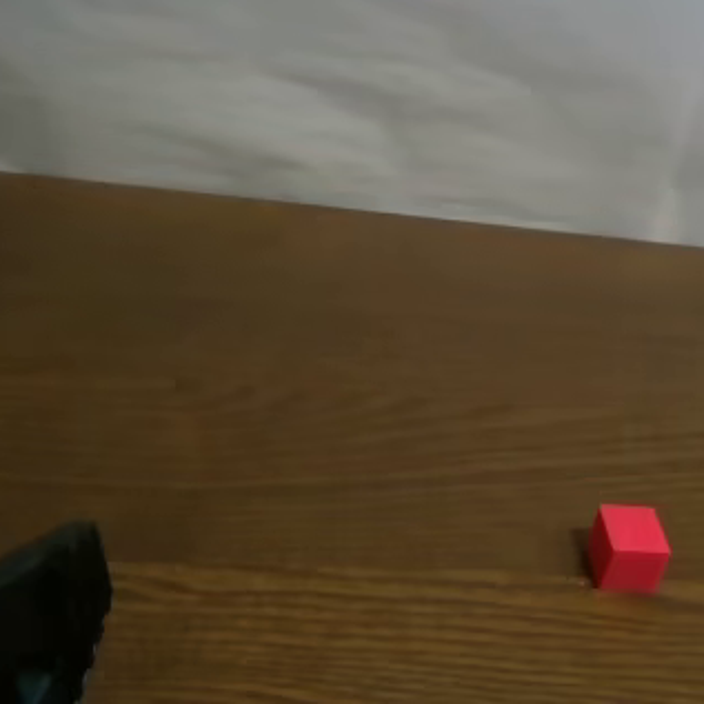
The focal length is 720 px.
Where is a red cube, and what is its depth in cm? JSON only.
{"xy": [629, 551], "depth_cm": 30.4}
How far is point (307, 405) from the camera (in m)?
0.396
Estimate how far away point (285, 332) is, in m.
0.456
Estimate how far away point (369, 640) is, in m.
0.277
